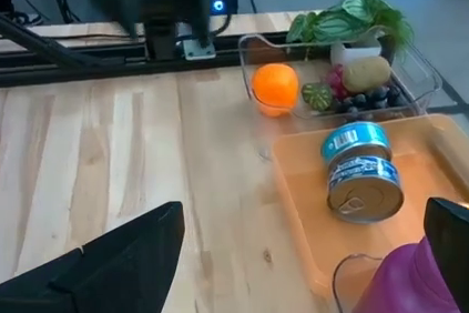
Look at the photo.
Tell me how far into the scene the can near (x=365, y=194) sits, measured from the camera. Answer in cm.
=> 40.7 centimeters
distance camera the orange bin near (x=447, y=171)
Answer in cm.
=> 50.0 centimeters
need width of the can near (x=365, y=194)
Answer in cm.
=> 7.8 centimeters
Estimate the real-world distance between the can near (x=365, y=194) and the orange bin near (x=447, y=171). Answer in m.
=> 0.167 meters
